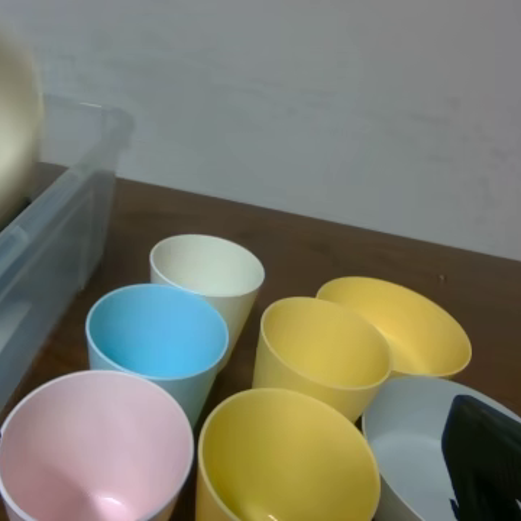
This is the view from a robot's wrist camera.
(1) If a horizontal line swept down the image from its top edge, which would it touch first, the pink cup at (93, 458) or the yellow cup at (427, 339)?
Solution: the yellow cup
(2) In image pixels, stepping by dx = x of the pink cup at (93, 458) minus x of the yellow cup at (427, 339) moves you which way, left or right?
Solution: left
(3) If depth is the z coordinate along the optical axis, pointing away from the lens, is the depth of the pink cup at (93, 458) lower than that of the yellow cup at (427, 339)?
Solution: yes
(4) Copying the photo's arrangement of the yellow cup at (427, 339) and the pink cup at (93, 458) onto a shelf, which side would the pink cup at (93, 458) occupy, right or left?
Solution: left
